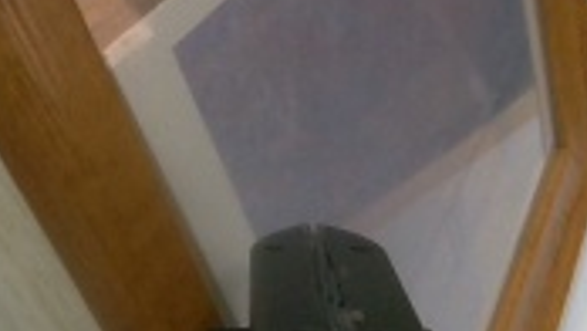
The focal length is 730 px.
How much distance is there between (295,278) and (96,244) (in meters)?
0.027

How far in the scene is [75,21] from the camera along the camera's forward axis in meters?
0.090

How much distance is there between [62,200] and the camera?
0.270 feet

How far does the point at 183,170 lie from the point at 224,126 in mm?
16

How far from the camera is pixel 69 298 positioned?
0.268ft

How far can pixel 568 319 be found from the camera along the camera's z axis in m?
0.255

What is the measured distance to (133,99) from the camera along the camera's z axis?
9.8cm

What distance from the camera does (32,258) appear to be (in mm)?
79

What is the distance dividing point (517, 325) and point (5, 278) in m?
0.198

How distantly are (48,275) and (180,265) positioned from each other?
0.025 meters

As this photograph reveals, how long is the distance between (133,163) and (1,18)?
0.024 meters

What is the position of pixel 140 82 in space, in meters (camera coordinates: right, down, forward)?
(-0.021, -0.011, 0.100)

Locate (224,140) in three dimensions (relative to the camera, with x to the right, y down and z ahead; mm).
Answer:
(-12, -4, 123)

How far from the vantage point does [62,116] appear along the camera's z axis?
0.278 ft

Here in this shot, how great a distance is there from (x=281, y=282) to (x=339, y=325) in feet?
0.045

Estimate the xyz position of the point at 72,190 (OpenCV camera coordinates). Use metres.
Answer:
(-0.026, 0.003, 0.084)

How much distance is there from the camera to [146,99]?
10.2cm

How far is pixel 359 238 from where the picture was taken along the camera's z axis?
0.396ft
